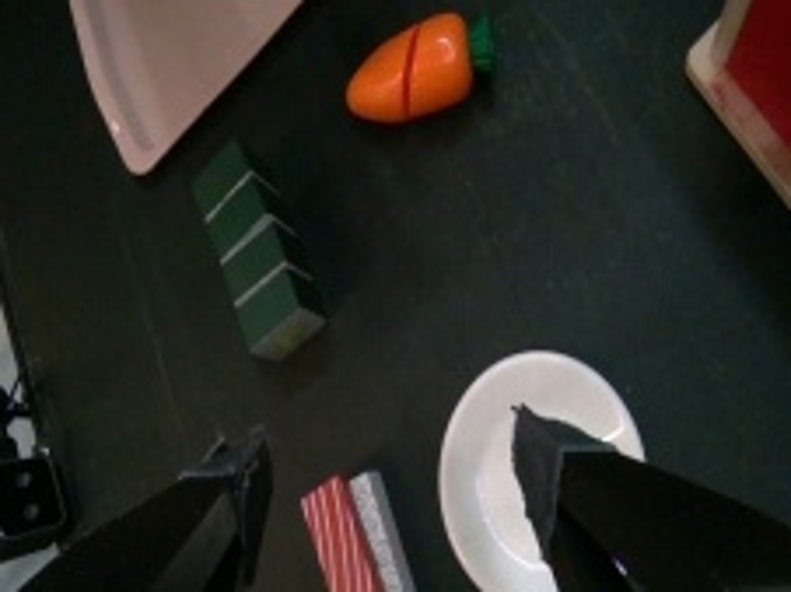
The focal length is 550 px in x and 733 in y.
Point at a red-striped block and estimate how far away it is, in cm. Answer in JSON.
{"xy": [344, 555], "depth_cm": 29.0}
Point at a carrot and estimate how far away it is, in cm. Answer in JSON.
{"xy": [428, 68], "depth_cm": 28.2}
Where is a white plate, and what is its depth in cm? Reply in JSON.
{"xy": [491, 534], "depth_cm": 27.8}
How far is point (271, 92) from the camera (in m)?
0.355
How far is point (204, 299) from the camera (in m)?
0.362
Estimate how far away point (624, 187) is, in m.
0.273
